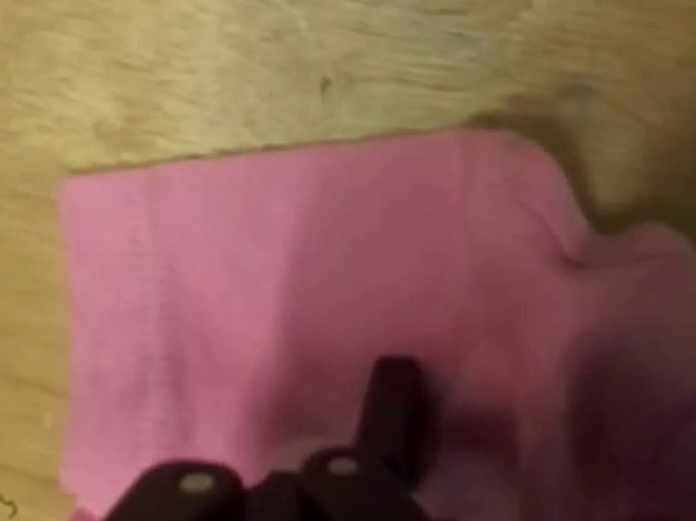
distance from camera to pixel (25,516) - 7.4 in
distance from camera to pixel (96,399) - 6.8 in
distance from camera to pixel (461,312) - 6.0 in
distance from camera to pixel (113,409) - 6.7 in
distance from camera to pixel (678,374) - 5.5 in
